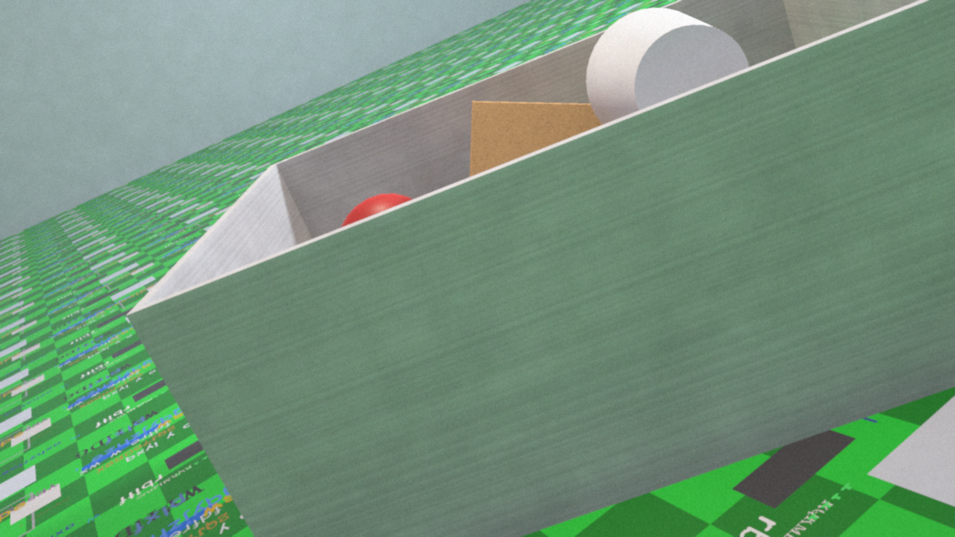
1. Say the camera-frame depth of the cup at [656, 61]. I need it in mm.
389 mm.
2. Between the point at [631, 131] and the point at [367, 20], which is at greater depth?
The point at [367, 20].
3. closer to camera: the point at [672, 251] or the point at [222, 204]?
The point at [672, 251].
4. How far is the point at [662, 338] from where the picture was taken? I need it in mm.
372 mm.
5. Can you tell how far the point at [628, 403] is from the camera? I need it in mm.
382 mm.
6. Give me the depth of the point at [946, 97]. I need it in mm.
340 mm.
